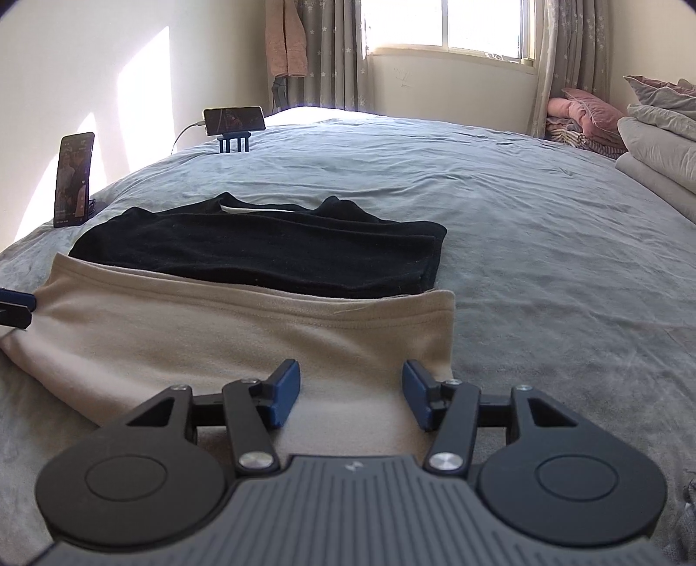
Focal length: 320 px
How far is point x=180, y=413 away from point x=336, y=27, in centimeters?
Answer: 252.2
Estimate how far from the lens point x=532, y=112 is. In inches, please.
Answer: 73.2
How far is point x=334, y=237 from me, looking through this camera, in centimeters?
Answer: 28.7
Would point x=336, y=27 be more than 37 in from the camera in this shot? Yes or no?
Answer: Yes
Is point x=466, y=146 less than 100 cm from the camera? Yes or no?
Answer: Yes
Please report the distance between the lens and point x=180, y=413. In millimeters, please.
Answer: 71
